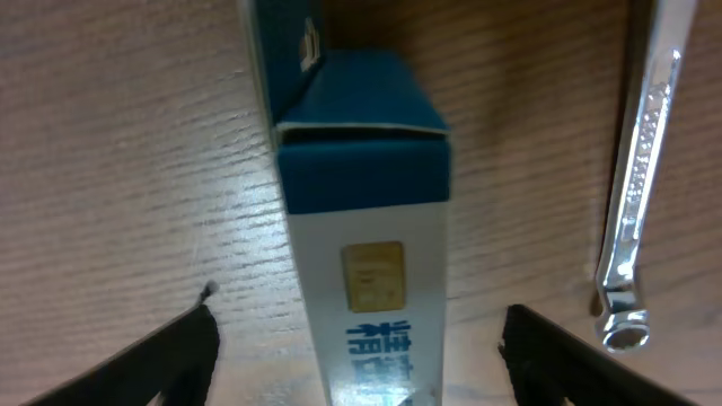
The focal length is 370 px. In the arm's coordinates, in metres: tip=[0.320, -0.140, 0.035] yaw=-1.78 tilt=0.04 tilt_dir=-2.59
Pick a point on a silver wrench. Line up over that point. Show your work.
Silver wrench: pixel (637, 193)
Going straight down, the gripper lands at: (354, 238)
Error right in the image ~ 0.093 m
Error up in the image ~ 0.023 m
Image right, in the arm's axes = (cos(yaw), sin(yaw)) = (cos(-1.78), sin(-1.78)) = (-0.208, -0.978)
Image up, in the arm's axes = (-sin(yaw), cos(yaw)) = (0.978, -0.208)
Move = error right * image right + error up * image up = 0.093 * (-0.208, -0.978) + 0.023 * (0.978, -0.208) = (0.003, -0.096) m
Target = tip + move = (0.320, -0.140) + (0.003, -0.096) = (0.323, -0.236) m
Distance to move = sqrt(0.003**2 + (-0.096)**2) = 0.096 m
Lined up before moving (within 0.02 m)? 0.096 >= 0.02, so no
